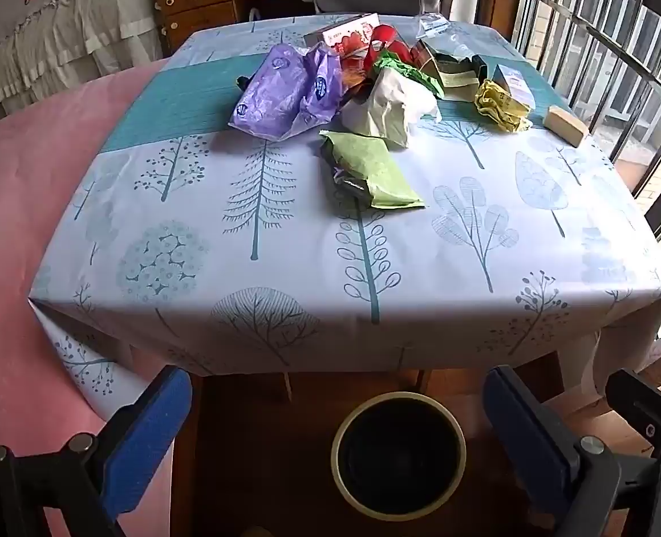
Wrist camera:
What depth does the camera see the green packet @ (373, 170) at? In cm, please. 26.6
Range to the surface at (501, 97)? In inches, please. 12.6
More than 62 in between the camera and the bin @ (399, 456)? Nope.
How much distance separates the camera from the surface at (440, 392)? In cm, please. 82.4
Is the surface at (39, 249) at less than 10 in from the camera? Nope.
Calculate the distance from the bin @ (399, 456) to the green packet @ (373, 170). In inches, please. 25.9
